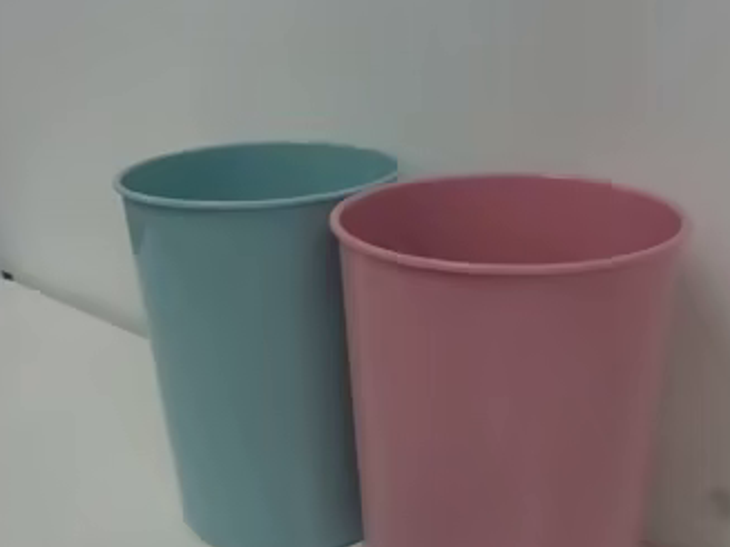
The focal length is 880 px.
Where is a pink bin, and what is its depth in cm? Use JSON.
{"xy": [505, 380], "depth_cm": 36.1}
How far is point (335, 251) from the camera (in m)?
0.45
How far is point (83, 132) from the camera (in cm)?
79.3
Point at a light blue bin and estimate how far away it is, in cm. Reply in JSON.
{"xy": [237, 275], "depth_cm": 44.7}
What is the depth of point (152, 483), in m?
0.61
